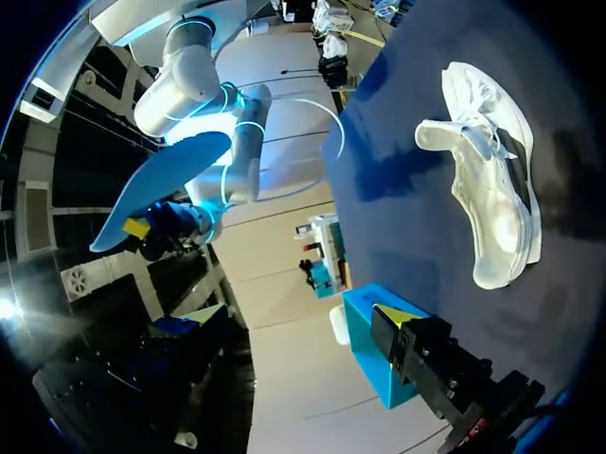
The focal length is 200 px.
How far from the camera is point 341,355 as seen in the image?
6.997 feet

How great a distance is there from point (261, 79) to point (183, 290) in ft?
17.242

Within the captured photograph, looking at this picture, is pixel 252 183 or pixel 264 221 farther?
pixel 264 221

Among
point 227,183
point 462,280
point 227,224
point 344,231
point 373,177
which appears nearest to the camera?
point 462,280

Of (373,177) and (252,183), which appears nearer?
(252,183)

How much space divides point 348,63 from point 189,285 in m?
6.008

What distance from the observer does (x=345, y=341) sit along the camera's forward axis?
1804 mm

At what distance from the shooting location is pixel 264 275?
2518 mm

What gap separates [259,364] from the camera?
7.254 feet

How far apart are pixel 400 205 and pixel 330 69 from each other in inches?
82.34

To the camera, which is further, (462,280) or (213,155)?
(462,280)

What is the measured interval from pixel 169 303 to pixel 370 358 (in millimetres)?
5138

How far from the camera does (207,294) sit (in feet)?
18.440

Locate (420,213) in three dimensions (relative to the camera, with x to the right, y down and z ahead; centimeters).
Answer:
(26.5, -4.1, 38.6)

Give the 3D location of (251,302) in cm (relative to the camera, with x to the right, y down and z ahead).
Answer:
(-68.7, 97.8, 259.5)

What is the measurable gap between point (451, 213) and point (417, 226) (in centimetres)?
12.0

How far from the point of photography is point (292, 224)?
2365mm

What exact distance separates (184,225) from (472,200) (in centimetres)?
44.4

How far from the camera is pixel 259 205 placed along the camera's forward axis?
2.211 m

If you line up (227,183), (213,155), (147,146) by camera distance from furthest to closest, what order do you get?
(147,146)
(227,183)
(213,155)

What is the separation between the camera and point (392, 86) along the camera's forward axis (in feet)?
1.061

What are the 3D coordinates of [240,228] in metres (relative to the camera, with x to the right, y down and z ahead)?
(-0.696, -0.037, 2.253)

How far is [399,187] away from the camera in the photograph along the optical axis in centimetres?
44.6
